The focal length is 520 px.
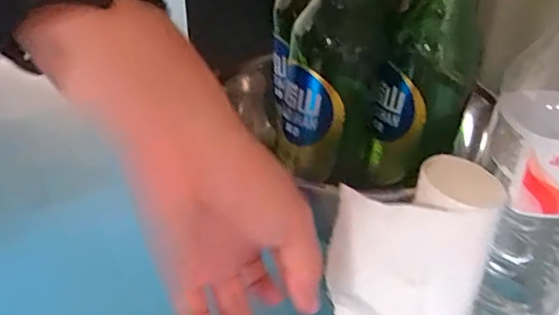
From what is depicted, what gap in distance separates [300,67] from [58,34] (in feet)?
0.525

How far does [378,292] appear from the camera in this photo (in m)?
0.289

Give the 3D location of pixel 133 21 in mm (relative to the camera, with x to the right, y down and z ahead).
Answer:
(-63, -61, 245)

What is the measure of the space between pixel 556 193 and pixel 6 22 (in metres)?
0.267

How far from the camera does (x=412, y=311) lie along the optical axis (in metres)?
0.290

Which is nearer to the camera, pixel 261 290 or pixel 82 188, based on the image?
pixel 261 290

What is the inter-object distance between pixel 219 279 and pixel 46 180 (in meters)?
0.330

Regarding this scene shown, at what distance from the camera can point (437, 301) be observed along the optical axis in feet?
0.933

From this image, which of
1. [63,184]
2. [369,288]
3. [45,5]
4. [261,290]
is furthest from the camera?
[63,184]

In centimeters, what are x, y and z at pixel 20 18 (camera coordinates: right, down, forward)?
(-10.6, -5.8, 23.8)

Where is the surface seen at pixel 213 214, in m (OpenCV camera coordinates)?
(-0.030, 0.027, 0.252)

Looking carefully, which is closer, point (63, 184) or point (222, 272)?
point (222, 272)

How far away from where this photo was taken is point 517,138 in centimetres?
25.4

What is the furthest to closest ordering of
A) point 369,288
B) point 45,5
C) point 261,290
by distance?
point 261,290 → point 369,288 → point 45,5

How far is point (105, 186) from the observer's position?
0.562m

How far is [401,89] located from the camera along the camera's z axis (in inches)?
13.86

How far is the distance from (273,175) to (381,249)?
0.078 m

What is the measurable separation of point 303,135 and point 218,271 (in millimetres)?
122

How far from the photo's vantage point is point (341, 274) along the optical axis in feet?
0.959

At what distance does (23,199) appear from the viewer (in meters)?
0.544

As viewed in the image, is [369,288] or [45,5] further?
[369,288]

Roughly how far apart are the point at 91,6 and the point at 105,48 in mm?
18

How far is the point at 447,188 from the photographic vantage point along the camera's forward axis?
0.265m
